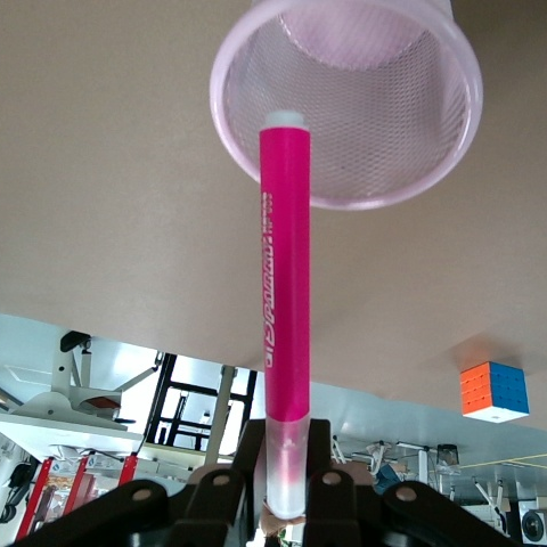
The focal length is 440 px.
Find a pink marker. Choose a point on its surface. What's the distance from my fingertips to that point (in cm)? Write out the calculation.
Where the fingertips would meet: pixel (286, 445), depth ~ 16.4 cm
Pink marker: pixel (284, 137), depth ~ 11.7 cm
Forward = object depth - fingertip depth = 11.7 - 16.4 = -4.7 cm
Right of the fingertips ~ 0.2 cm
Down from the fingertips ~ -10.0 cm
Straight-line distance = sqrt(forward**2 + right**2 + down**2) = sqrt((-4.7)**2 + 0.2**2 + (-10.0)**2) = 11.1 cm
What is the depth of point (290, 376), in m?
0.13
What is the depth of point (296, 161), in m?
0.12
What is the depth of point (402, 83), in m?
0.20
